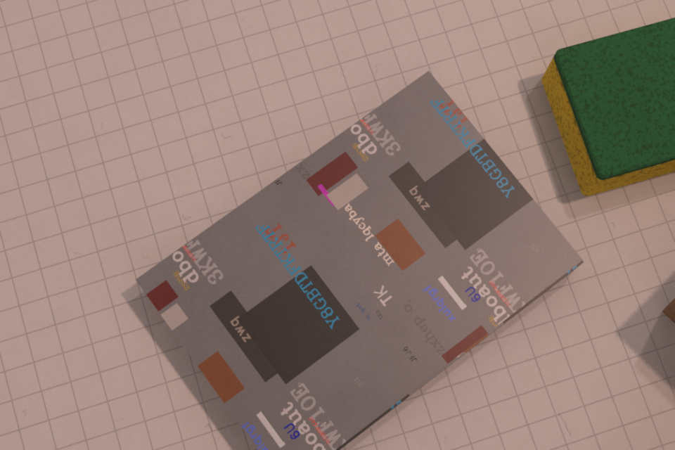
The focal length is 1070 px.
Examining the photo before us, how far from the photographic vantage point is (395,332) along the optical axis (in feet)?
1.672

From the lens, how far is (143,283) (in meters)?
0.514

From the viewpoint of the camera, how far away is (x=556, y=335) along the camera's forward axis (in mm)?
534

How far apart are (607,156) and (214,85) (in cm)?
20.4

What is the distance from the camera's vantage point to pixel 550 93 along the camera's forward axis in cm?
55.3

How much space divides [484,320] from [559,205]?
8.1cm

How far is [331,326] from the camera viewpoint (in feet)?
1.673

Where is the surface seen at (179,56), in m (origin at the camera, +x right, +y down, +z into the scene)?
(-0.083, -0.089, 0.566)

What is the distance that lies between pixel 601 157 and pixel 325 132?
14.1 centimetres

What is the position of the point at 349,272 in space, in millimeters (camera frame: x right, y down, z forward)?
(6, 23, 516)

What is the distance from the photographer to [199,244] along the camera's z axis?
51.8 cm

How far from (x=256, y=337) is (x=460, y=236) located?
110 millimetres

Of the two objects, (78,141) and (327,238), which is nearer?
(327,238)

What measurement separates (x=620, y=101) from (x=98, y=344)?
28.3 centimetres

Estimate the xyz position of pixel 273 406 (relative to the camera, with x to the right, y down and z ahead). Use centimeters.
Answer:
(-3.0, 8.5, 50.1)

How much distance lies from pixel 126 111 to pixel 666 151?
0.273 metres

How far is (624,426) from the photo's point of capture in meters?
0.524

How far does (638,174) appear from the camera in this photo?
53.0 cm

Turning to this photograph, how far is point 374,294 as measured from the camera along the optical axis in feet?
1.686
